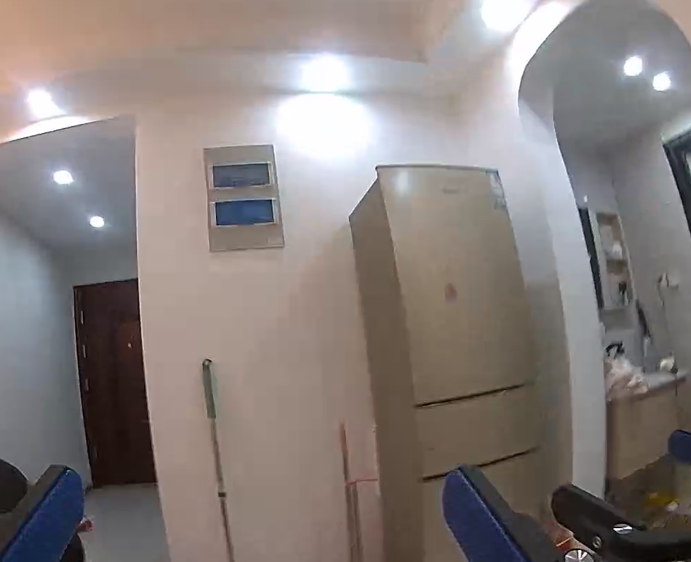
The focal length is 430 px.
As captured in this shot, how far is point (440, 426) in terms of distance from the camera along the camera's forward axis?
4.475ft

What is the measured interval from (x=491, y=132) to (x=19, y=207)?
124.96 inches

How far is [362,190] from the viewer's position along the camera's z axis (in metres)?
2.04

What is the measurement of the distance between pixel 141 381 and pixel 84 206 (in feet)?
6.34

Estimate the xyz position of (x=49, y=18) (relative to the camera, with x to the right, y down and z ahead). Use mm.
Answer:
(-1166, -1206, 1285)

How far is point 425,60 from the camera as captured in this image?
1.96 m

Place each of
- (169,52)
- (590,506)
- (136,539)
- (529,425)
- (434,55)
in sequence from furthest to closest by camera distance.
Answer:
(136,539) > (434,55) > (169,52) > (529,425) > (590,506)

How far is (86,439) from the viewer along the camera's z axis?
11.937 feet

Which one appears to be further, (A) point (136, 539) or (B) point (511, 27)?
(A) point (136, 539)

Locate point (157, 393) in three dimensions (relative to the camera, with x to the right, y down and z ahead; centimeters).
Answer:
(-76.0, 45.0, 159.5)

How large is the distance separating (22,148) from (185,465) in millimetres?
1865

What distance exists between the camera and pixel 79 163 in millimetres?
2222

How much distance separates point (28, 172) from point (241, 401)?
2.01 meters

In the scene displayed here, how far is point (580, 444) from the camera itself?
1.59m

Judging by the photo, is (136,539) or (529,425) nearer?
(529,425)

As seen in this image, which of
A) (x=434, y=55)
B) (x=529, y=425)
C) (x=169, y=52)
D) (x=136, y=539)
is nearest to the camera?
(x=529, y=425)

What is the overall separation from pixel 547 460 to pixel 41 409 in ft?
11.71

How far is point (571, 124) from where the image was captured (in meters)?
2.34

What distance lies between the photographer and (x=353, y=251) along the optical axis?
1944 mm

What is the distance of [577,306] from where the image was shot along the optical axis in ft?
5.61

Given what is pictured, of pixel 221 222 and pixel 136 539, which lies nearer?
pixel 221 222

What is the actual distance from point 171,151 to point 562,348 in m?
1.95

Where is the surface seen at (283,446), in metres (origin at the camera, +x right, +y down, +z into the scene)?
(-0.245, 0.675, 1.672)
